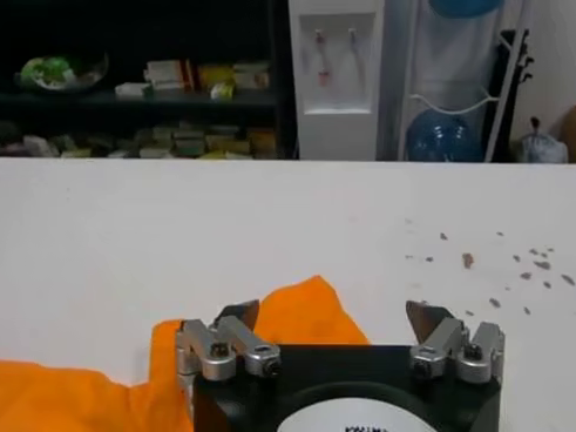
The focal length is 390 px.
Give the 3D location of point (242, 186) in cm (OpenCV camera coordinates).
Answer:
(-4.7, -3.1, 40.7)

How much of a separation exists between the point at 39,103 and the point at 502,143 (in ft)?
6.19

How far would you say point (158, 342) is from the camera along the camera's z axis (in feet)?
0.84

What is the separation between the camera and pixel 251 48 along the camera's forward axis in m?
1.64

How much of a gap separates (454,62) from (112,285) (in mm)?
1595

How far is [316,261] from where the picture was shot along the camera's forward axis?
0.31 metres

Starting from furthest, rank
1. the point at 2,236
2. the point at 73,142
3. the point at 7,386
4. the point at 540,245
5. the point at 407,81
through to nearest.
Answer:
1. the point at 73,142
2. the point at 407,81
3. the point at 2,236
4. the point at 540,245
5. the point at 7,386

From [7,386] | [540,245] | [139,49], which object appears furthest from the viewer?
[139,49]

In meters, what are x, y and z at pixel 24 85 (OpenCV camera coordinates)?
(-1.079, -0.535, 1.667)

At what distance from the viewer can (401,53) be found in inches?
59.52

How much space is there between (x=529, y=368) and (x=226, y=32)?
1.68m

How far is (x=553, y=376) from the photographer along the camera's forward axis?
8.43 inches

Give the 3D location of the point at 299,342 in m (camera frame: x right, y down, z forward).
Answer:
(0.008, 0.081, 0.248)

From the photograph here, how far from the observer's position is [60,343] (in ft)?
0.88

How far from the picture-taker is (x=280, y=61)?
1.47 meters

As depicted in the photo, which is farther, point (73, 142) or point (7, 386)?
point (73, 142)

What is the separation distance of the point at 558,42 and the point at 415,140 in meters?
0.66

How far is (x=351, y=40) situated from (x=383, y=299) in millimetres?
1143

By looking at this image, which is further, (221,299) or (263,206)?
(263,206)

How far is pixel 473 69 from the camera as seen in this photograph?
1517mm

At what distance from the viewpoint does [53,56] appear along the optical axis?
64.44 inches

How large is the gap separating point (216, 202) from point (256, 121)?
145.7 centimetres
